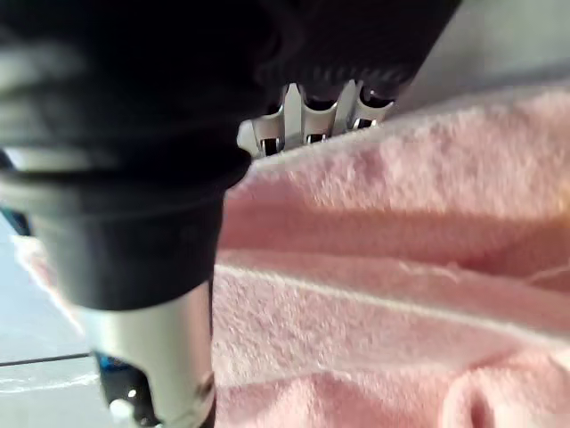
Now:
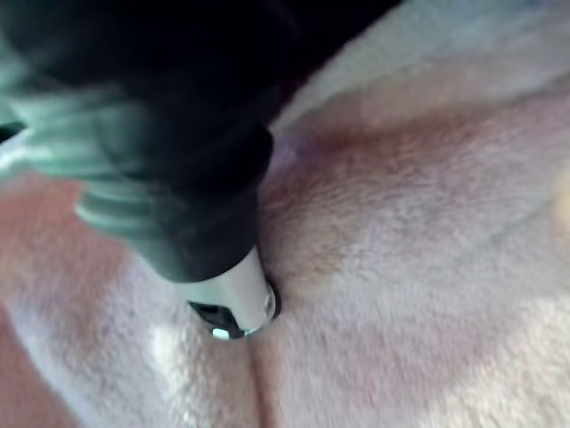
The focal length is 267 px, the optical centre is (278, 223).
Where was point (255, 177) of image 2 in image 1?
on the gripper
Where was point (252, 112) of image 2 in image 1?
on the gripper
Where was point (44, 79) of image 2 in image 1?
on the gripper
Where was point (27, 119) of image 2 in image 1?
out of view
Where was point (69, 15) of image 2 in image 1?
on the gripper
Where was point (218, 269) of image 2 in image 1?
on the gripper
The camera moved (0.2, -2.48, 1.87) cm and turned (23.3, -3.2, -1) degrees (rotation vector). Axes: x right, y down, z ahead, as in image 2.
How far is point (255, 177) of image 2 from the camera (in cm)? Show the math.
Same point in image 1: it moves with the camera, so can't triangulate
Depth by eye ≈ 6.3 cm
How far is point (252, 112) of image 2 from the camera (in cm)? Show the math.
Same point in image 1: it moves with the camera, so can't triangulate
Depth by eye ≈ 5.6 cm
